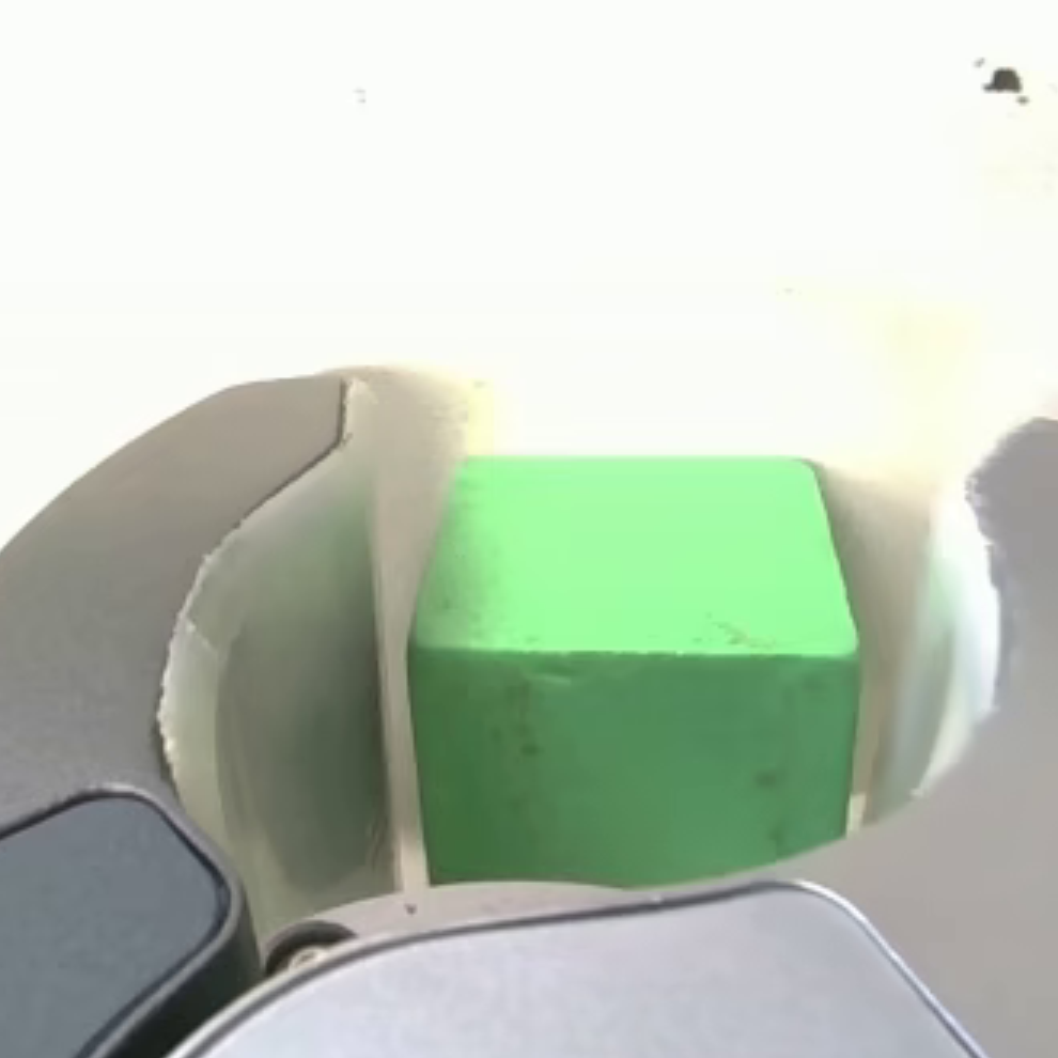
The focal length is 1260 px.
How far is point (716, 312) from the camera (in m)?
0.134
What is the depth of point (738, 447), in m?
0.140
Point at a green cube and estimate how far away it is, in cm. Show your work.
Pixel: (639, 697)
Edges: (411, 671), (857, 671)
Size in pixels = 857 - 411 = 446 px
Actual size ≈ 3.9 cm
Distance = focal length × actual size / size in pixels = 1260 × 3.9 / 446 = 11.0 cm
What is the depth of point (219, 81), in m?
0.134
